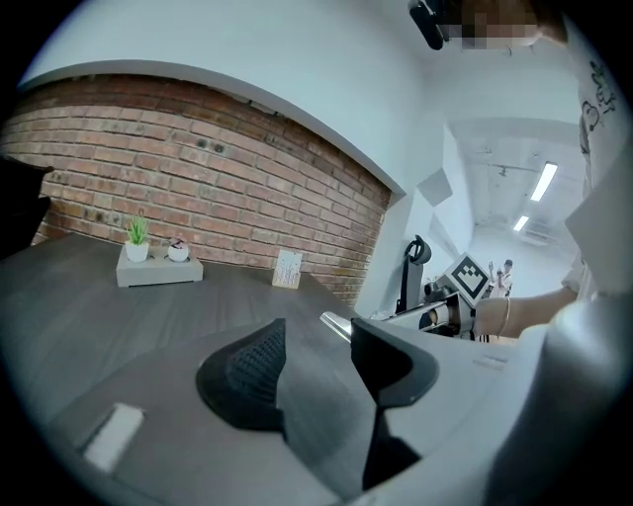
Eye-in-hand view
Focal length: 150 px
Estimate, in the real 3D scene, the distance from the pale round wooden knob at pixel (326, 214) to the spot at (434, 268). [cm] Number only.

No pale round wooden knob in view.

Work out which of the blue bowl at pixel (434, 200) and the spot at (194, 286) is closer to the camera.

No blue bowl visible.

